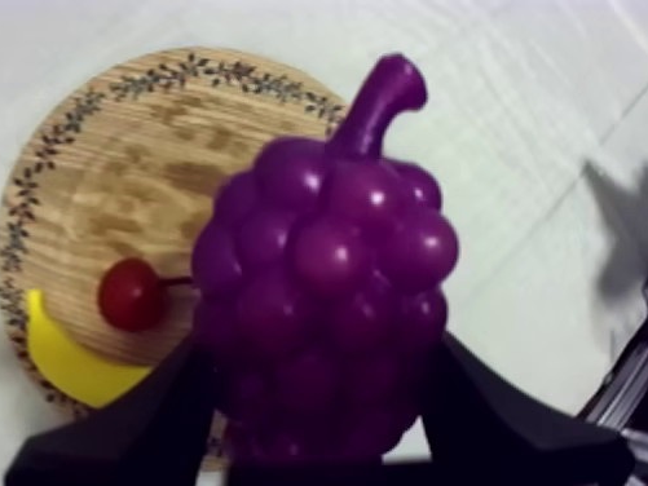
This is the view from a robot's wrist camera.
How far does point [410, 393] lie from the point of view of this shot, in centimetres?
Point [410, 393] sits about 12.4 centimetres away.
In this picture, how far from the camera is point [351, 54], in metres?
Somewhere near 0.412 metres.
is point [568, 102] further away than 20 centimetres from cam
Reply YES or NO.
YES
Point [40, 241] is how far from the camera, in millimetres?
Around 333 millimetres.
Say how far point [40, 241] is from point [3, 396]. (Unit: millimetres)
They're about 127 millimetres apart.
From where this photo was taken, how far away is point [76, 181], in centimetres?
Point [76, 181] sits about 34.6 centimetres away.
